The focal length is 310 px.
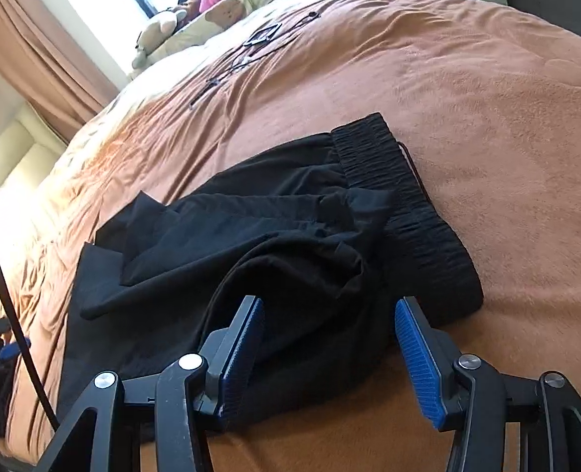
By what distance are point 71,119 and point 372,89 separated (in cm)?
174.6

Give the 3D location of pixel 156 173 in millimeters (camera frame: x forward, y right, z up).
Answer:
(516, -236, 106)

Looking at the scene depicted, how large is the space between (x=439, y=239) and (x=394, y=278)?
2.9cm

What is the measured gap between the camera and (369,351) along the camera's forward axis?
0.457 feet

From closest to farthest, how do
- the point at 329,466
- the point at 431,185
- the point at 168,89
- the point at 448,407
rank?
the point at 448,407, the point at 329,466, the point at 431,185, the point at 168,89

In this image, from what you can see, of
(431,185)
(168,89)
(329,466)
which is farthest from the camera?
(168,89)

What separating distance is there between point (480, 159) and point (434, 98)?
0.093 meters

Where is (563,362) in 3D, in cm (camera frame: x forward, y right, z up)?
(10.2, 12.9, -6.4)

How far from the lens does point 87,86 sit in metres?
1.267

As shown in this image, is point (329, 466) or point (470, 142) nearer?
point (329, 466)

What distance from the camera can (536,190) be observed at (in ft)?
0.495

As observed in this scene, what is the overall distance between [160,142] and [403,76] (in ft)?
1.572

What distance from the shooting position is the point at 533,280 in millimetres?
129

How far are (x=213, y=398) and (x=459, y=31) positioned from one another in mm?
432

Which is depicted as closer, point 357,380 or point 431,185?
point 357,380

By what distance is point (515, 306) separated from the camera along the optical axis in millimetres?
129

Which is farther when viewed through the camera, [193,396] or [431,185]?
[431,185]

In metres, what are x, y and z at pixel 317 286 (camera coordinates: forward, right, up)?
(0.144, 0.012, -0.023)

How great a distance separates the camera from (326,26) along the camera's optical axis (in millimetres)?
432

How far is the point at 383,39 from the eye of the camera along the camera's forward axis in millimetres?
362

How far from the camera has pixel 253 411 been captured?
5.94 inches

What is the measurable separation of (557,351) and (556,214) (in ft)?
0.264

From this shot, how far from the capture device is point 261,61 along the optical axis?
49.2 centimetres
